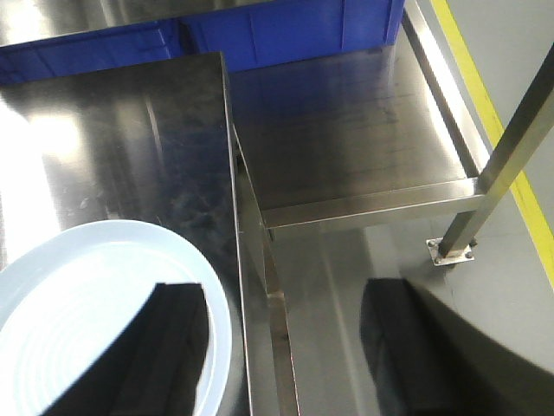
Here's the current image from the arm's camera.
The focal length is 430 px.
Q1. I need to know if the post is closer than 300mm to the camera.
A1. nope

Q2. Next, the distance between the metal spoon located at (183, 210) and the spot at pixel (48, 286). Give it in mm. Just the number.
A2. no metal spoon visible

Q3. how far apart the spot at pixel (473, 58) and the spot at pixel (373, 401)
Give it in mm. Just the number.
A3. 1196

